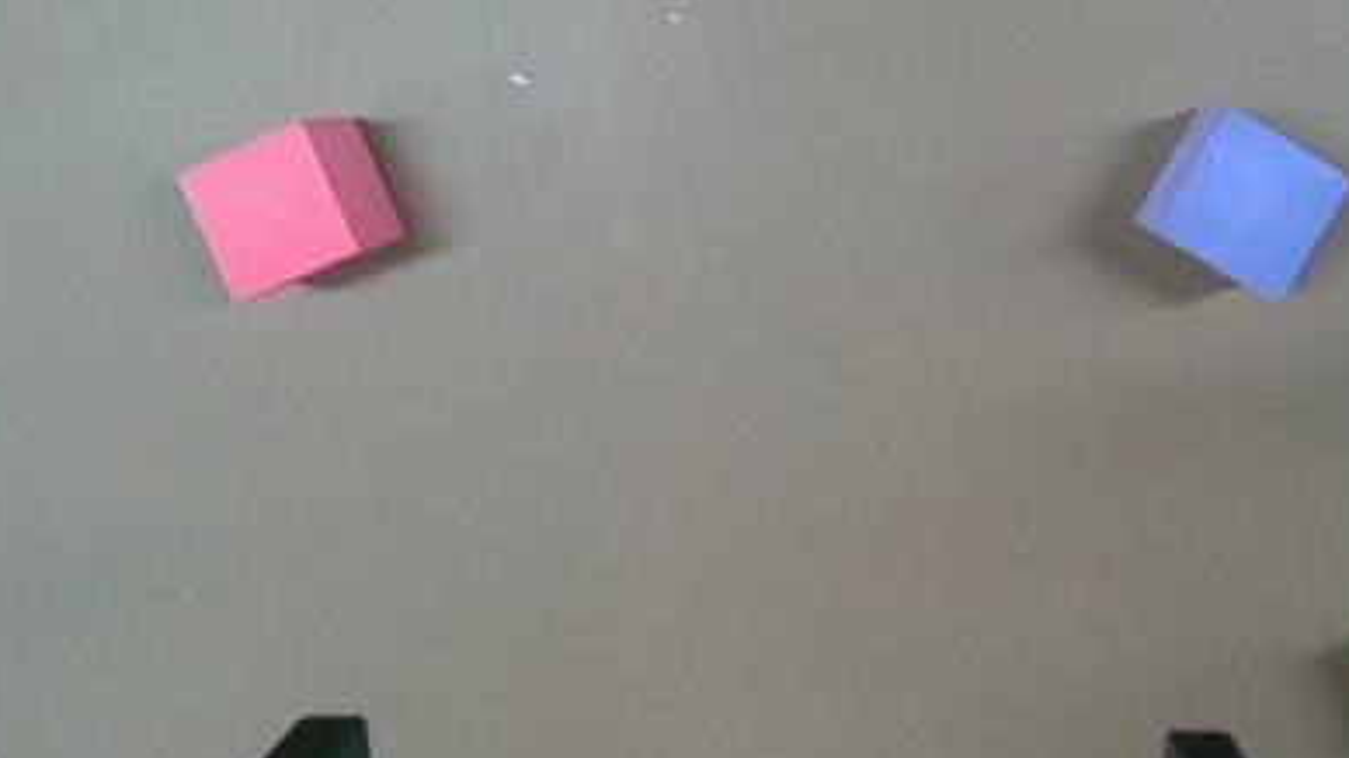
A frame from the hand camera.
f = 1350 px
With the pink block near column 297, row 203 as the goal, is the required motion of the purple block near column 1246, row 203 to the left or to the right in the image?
left
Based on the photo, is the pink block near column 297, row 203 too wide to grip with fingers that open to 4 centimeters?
Yes
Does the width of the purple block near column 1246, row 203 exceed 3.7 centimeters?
Yes
